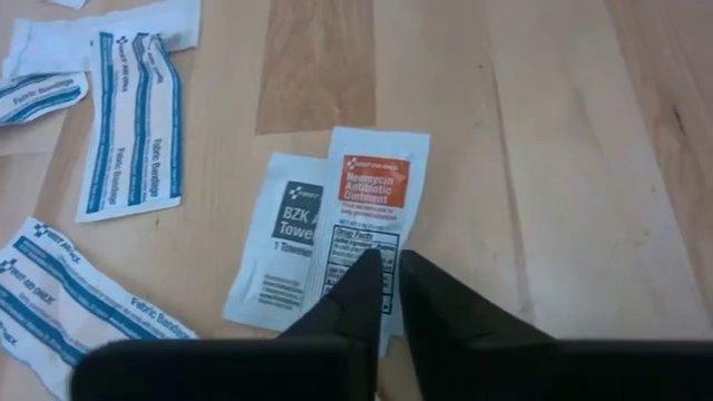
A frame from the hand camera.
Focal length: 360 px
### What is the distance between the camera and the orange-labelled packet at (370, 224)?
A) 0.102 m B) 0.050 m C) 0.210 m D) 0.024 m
A

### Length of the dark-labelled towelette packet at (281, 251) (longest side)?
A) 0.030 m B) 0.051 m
B

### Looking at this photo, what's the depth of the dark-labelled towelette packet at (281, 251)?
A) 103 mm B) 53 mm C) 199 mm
A

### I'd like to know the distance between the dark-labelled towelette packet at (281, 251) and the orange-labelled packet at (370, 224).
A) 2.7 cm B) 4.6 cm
A

